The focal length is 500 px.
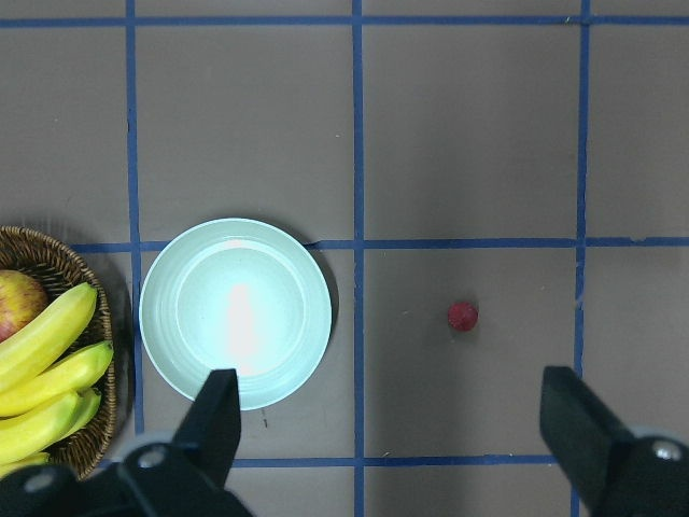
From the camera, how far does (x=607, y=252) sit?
536 mm

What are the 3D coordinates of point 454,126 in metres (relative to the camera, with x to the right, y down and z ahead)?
(0.106, -0.136, 0.526)

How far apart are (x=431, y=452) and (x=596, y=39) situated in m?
0.47

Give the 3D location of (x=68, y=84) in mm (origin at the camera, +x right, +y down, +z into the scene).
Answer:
(-295, -178, 520)

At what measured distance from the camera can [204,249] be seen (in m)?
0.52

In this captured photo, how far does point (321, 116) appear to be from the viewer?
0.53m

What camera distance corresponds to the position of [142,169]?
52.5 cm

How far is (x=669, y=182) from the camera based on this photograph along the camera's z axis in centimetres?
53.2

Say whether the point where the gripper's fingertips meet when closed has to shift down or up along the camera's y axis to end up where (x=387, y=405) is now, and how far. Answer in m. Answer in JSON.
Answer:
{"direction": "down", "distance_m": 0.121}

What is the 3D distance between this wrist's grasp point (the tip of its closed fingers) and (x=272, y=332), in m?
0.39

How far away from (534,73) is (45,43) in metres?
0.51

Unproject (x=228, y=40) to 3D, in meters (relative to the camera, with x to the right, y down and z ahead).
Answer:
(-0.128, -0.223, 0.520)

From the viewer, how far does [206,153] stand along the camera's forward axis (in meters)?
0.53

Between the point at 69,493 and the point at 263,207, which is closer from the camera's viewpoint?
the point at 69,493

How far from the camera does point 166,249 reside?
20.00 inches

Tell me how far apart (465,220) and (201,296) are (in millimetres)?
289

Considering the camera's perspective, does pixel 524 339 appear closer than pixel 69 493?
No

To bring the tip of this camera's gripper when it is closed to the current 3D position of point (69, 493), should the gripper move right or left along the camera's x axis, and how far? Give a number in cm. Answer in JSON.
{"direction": "left", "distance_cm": 6.4}

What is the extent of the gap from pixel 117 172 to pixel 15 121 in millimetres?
118

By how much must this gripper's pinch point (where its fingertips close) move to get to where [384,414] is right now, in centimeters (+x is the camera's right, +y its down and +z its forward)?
(2.3, 13.1, 38.3)

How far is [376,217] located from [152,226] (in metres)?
0.23

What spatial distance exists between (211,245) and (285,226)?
0.259 feet

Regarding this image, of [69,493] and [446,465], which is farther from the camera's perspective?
[446,465]

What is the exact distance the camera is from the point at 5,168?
523 millimetres

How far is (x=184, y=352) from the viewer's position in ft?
1.73
